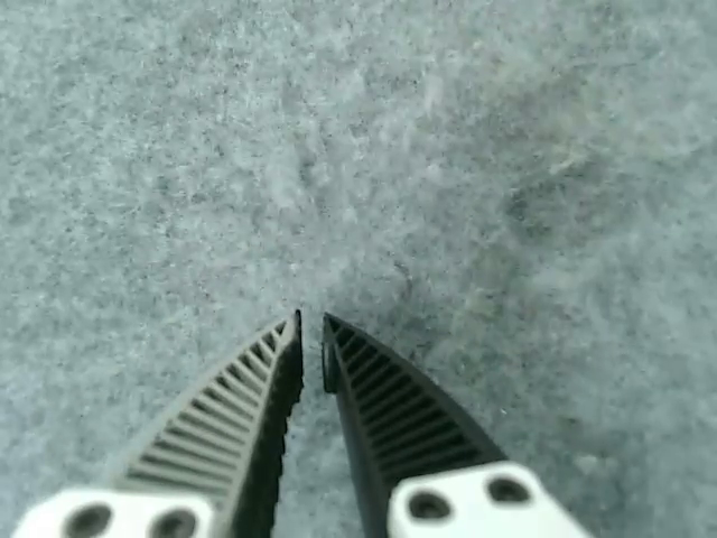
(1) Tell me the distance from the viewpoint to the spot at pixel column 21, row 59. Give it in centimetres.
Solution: Somewhere near 16.3 centimetres.
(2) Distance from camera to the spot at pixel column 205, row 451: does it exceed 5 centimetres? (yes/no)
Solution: yes
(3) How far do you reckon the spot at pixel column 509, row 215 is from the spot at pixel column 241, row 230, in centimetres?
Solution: Roughly 8.0 centimetres.
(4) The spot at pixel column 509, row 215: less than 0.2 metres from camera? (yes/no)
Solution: yes
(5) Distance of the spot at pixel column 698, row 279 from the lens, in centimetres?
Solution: I'd say 14.7 centimetres.
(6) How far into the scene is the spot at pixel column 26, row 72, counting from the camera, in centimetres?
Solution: 16.1 centimetres.
